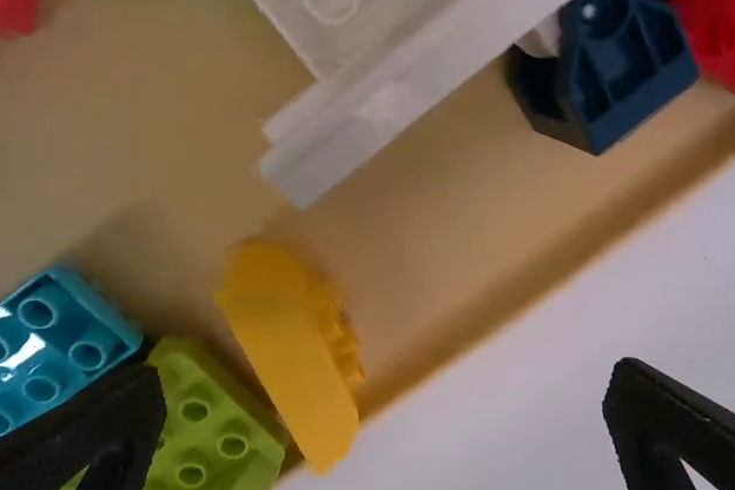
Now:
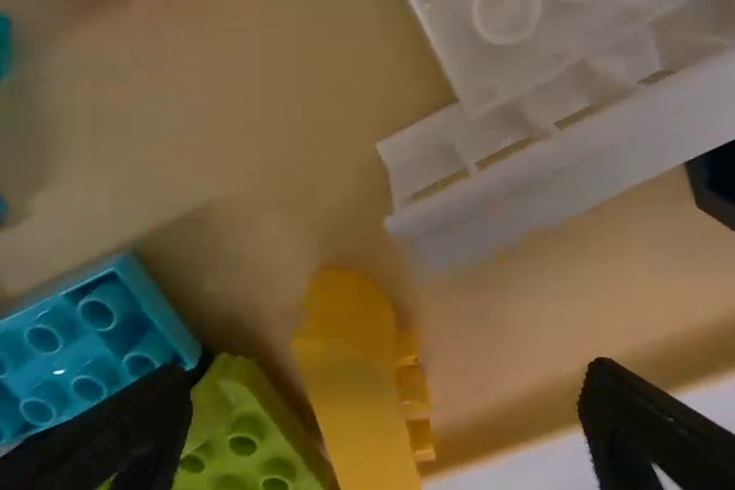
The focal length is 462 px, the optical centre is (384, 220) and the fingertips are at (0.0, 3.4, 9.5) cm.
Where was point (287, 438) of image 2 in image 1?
[238, 403]
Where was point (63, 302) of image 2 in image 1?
[4, 312]
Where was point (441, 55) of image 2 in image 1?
[291, 41]
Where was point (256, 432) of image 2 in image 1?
[205, 398]
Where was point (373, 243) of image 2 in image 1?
[274, 212]
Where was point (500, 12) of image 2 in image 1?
[328, 0]
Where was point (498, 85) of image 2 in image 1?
[342, 57]
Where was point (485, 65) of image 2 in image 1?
[329, 43]
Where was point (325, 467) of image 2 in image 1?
[281, 429]
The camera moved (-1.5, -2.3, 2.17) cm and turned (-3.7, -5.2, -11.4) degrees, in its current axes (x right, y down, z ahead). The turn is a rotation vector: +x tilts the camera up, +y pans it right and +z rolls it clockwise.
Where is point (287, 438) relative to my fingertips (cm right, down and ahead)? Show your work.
In image 1: (238, 403)
Lens distortion: small
Corrected for the turn = (238, 403) rotated by (3.7, 5.2, 11.4) degrees = (257, 339)
Parallax in y = 339 - 438 = -99 px
Pixels from centre = 339 - 220 = 119 px
Depth = (focal length * move down - pixels from centre * move ahead) / parallax = (462 * (-2.3) - 119 * 2.17) / (-99) = (-1062.6 - 258.23) / (-99) = -1320.83 / (-99) = 13.3 cm
Right of the camera = (x - centre x) * depth / focal length = (287 - 384) * 13.3 / 462 = -2.8 cm
Down from the camera = (y - centre y) * depth / focal length = (438 - 220) * 13.3 / 462 = 6.3 cm
From the fingertips = (right, down, depth) - fingertips = (-2.8, 6.3, 13.3) - (0.0, 3.4, 9.5) = (-2.8, 2.9, 3.8) cm
Would the fingertips close on that exact spot? no
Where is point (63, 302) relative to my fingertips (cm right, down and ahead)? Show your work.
In image 1: (4, 312)
Lens distortion: small
Corrected for the turn = (4, 312) rotated by (3.7, 5.2, 11.4) degrees = (64, 209)
Parallax in y = 209 - 302 = -93 px
Pixels from centre = 209 - 220 = -11 px
Depth = (focal length * move down - pixels from centre * move ahead) / parallax = (462 * (-2.3) - (-11) * 2.17) / (-93) = (-1062.6 - (-23.87)) / (-93) = -1038.73 / (-93) = 11.2 cm
Right of the camera = (x - centre x) * depth / focal length = (63 - 384) * 11.2 / 462 = -7.8 cm
Down from the camera = (y - centre y) * depth / focal length = (302 - 220) * 11.2 / 462 = 2.0 cm
From the fingertips = (right, down, depth) - fingertips = (-7.8, 2.0, 11.2) - (0.0, 3.4, 9.5) = (-7.8, -1.4, 1.7) cm
Would the fingertips close on that exact spot? no
